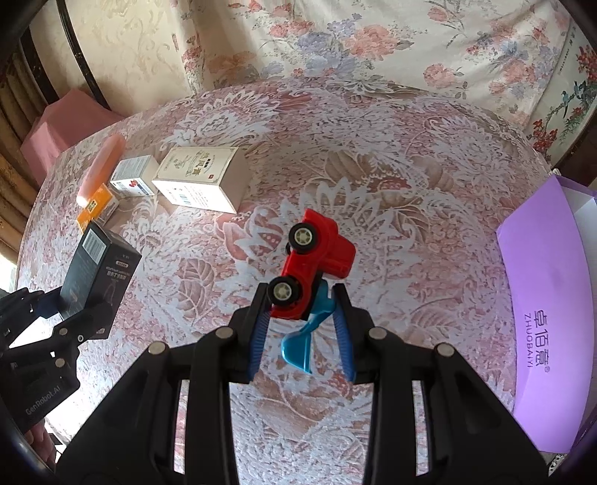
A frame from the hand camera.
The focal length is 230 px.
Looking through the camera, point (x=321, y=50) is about 0.450 metres away.
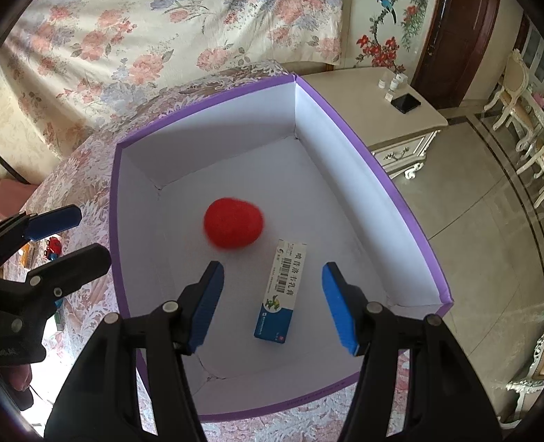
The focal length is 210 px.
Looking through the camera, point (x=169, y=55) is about 0.467 metres away.
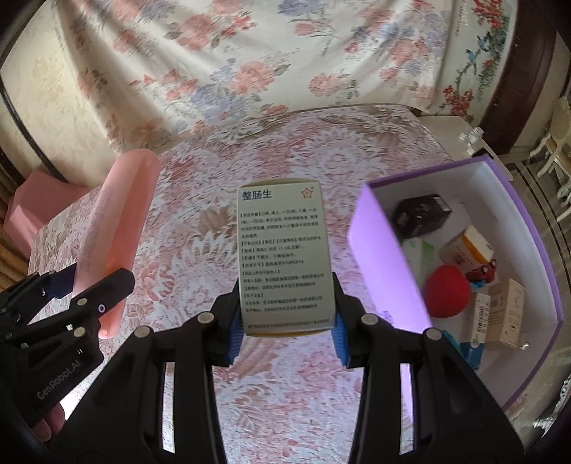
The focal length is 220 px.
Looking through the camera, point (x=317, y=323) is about 0.085 metres away.
